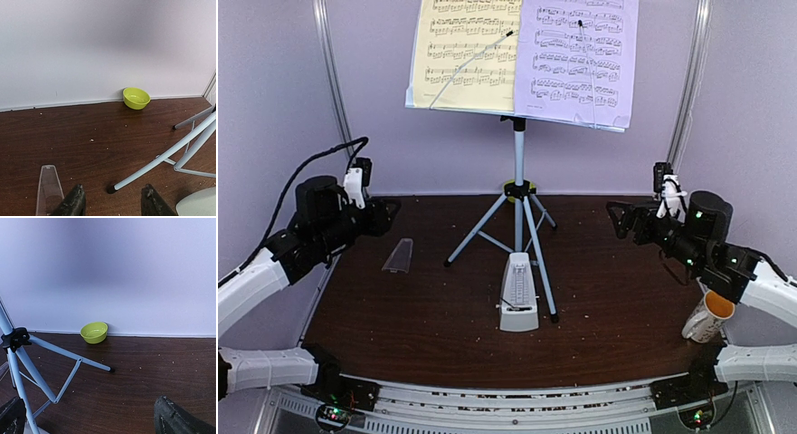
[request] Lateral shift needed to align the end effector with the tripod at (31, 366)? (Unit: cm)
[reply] Left by 12.3 centimetres.
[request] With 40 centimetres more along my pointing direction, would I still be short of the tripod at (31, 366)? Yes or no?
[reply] No.
